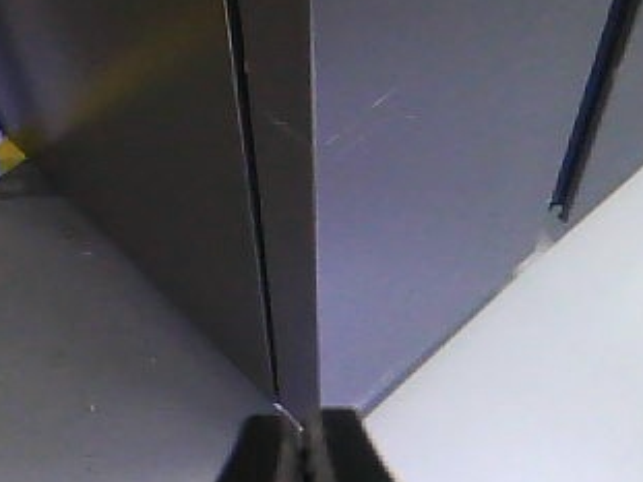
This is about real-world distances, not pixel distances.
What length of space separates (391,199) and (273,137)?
0.155m

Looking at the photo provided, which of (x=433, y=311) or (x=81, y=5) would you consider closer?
(x=81, y=5)

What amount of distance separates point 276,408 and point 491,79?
20.55 inches

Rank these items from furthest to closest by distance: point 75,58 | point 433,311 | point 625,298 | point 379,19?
1. point 625,298
2. point 433,311
3. point 75,58
4. point 379,19

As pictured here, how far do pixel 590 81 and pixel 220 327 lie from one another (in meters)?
0.479

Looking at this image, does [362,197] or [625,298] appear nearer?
[362,197]

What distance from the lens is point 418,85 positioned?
2.417ft

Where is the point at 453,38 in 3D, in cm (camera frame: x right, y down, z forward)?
(9.5, -14.5, 72.9)

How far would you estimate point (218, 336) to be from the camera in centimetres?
117.2

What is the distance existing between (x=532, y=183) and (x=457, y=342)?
24.9 centimetres

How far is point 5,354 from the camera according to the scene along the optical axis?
48.55 inches

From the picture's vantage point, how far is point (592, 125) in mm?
1124

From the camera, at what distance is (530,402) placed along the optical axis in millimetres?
1178

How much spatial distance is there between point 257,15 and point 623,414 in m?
0.744

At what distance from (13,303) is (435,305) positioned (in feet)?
1.757

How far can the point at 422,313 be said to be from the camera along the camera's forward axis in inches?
42.38

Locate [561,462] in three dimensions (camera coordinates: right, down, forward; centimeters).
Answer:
(26.3, 24.3, 114.1)

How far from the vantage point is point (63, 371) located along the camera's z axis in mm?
1220

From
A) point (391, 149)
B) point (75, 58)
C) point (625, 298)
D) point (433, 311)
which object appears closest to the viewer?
point (391, 149)

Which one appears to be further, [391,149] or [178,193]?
[178,193]

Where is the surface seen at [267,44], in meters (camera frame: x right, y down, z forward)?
(-0.033, -0.123, 0.635)

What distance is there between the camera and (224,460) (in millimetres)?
1156

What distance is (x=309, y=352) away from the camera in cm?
95.2
